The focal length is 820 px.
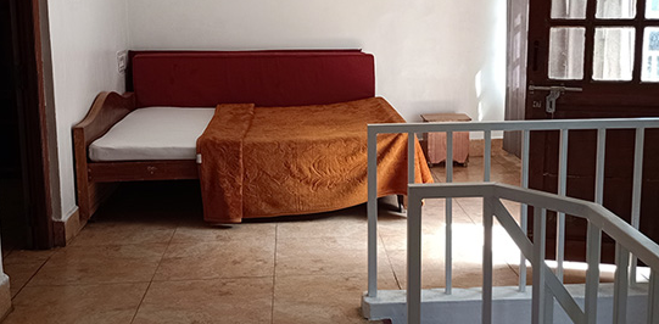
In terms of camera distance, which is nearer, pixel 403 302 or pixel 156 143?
pixel 403 302

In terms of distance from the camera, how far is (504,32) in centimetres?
636

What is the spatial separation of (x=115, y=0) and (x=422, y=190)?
3991 millimetres

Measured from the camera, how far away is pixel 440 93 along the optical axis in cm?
646

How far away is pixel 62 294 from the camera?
3.67 meters

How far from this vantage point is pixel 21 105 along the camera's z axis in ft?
13.4

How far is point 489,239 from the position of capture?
2310 millimetres

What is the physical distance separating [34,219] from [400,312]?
6.67ft

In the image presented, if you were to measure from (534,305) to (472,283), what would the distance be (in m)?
1.61

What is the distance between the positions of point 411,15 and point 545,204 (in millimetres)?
4366

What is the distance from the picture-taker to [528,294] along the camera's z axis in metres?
3.47

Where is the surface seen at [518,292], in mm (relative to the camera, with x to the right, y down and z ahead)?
(799, 554, 3485)

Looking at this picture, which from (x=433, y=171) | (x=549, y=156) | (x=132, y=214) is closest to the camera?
(x=549, y=156)

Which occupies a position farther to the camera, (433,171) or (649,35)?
(433,171)

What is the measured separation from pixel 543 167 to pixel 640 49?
0.72 meters

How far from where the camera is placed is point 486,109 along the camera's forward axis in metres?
6.50

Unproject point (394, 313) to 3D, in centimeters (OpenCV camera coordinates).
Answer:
(27, 63, 339)

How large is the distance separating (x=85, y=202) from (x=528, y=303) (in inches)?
99.5

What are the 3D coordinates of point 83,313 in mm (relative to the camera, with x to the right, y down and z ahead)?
(-1049, 646, 3470)

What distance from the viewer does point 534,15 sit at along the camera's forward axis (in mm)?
3984

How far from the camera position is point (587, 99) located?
3.98 m

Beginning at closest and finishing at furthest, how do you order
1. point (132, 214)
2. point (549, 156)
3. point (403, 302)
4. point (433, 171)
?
point (403, 302) → point (549, 156) → point (132, 214) → point (433, 171)

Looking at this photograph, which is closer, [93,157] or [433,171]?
[93,157]
